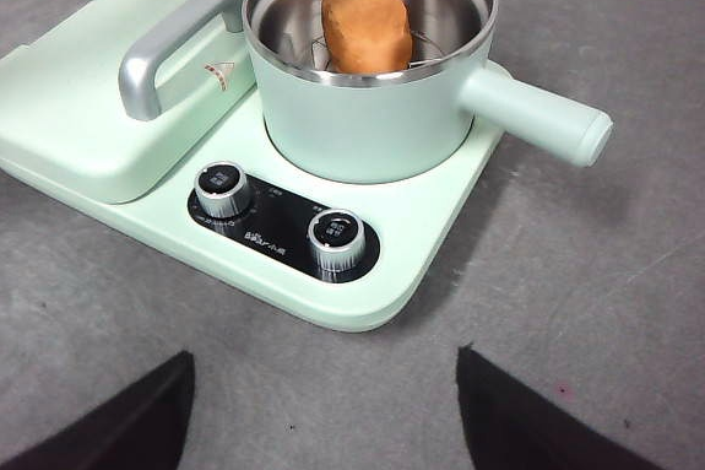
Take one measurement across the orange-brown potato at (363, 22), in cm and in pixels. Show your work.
Actual size ~ 5.3 cm
Opposite edges: (322, 26), (407, 19)
Size in the image = sqrt((407 - 322)**2 + (26 - 19)**2) = 85 px
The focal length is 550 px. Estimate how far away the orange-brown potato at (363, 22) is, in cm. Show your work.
Distance = focal length * actual size / size in the image = 550 * 5.3 / 85 = 34.3 cm
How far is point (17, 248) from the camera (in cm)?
42.7
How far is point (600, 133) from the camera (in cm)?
29.3
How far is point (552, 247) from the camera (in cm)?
39.5
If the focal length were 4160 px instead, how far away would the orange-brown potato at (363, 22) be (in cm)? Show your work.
Distance = focal length * actual size / size in the image = 4160 * 5.3 / 85 = 259.4 cm
